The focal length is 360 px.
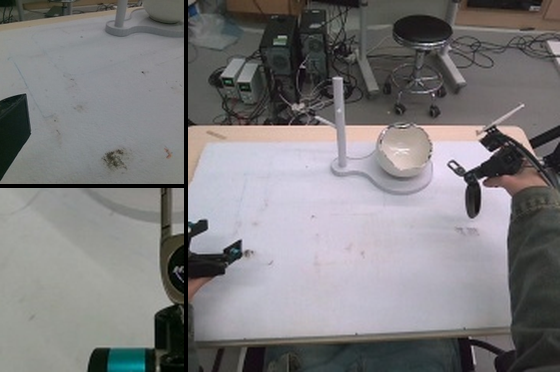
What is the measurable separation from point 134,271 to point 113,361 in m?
0.14

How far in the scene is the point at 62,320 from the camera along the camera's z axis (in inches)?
9.38

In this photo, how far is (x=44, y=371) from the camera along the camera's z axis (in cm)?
23.2

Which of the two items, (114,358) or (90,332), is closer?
(114,358)

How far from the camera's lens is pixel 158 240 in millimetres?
231

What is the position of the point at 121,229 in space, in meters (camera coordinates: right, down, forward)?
(0.020, -0.033, 0.243)

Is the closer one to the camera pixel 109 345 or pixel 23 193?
pixel 109 345

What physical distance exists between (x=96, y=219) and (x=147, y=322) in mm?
80

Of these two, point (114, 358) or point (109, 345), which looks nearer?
point (114, 358)

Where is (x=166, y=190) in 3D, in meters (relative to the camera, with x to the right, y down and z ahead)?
(0.029, -0.034, 0.137)

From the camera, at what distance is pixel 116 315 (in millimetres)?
227

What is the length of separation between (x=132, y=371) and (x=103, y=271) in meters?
0.15

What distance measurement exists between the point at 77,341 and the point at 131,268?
0.192ft

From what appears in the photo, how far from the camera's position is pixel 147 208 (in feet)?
0.74

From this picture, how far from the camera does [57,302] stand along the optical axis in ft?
0.80

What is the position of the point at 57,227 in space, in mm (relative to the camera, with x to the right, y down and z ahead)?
(-22, -35, 259)

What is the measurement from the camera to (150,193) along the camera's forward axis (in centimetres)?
22.8

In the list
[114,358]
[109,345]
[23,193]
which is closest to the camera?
[114,358]

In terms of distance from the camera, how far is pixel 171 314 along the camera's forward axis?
4.55 inches

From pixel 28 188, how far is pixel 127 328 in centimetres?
12.8

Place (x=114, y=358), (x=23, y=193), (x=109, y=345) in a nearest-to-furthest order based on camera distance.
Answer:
(x=114, y=358) → (x=109, y=345) → (x=23, y=193)

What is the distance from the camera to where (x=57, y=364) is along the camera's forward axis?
23.0cm
